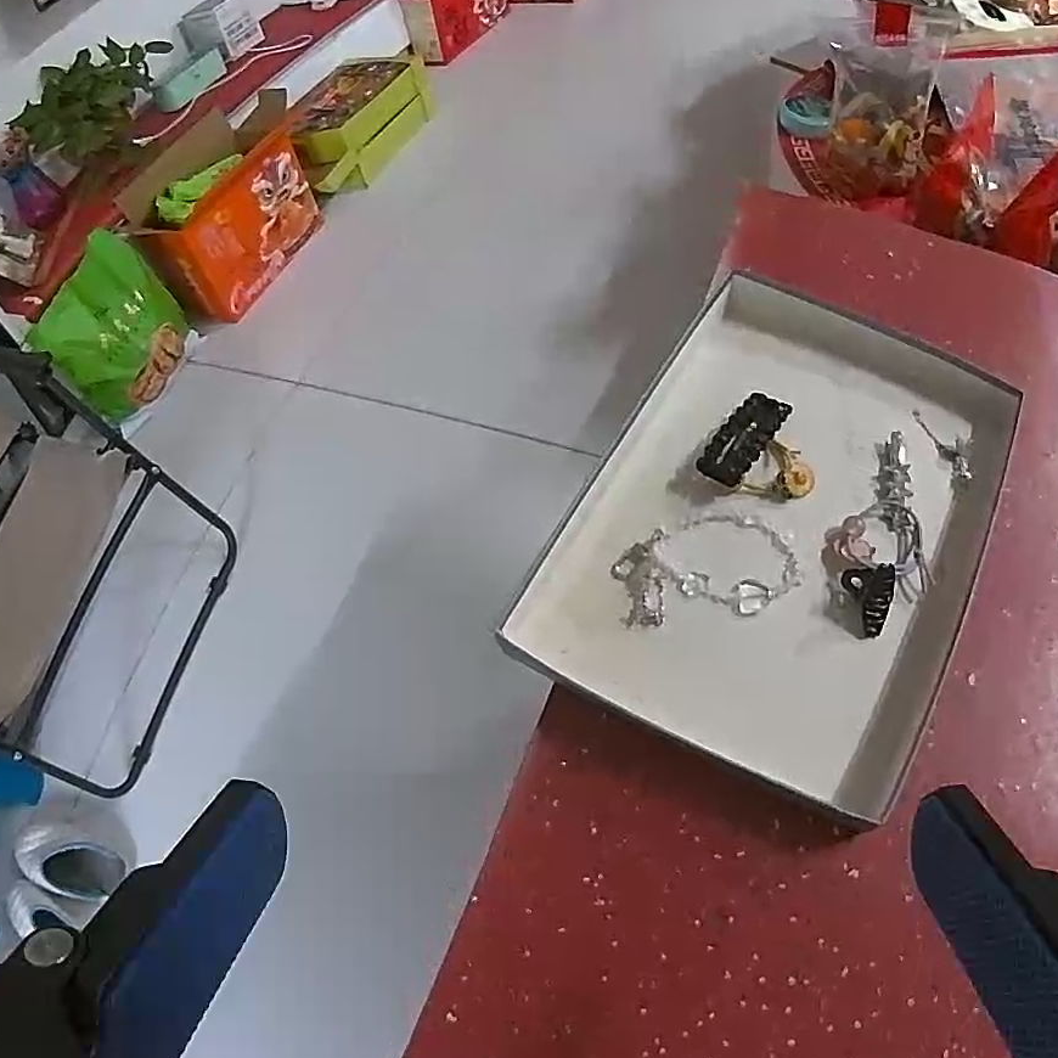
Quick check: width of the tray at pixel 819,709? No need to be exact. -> From the image, the width of the tray at pixel 819,709 is estimated at 22 cm.
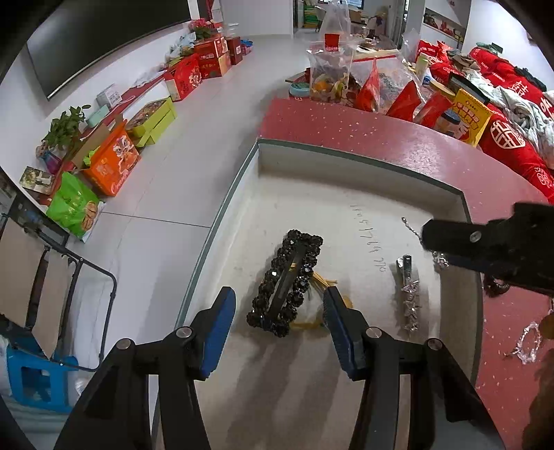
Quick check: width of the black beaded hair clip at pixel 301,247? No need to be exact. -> From the image, the width of the black beaded hair clip at pixel 301,247 is estimated at 3 cm.
